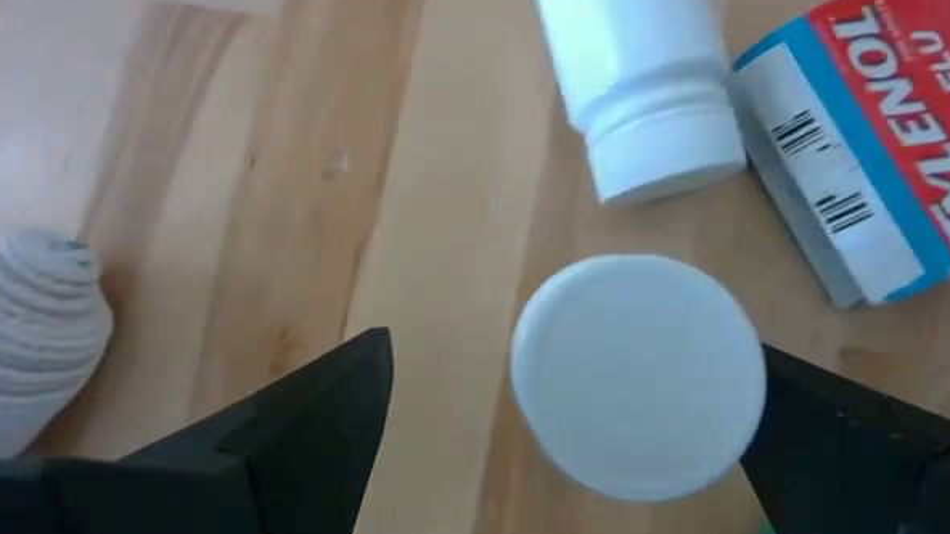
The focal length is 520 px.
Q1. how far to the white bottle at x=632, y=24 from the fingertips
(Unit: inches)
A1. ~2.7 inches

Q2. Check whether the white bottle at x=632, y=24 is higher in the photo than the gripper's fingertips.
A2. yes

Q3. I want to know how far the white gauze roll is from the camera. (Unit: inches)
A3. ~4.6 inches

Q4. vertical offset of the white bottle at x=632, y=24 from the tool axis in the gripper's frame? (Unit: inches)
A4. 2.5 inches up

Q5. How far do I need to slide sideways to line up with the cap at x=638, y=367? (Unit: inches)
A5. 0.3 inches to the right

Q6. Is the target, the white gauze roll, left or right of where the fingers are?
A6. left

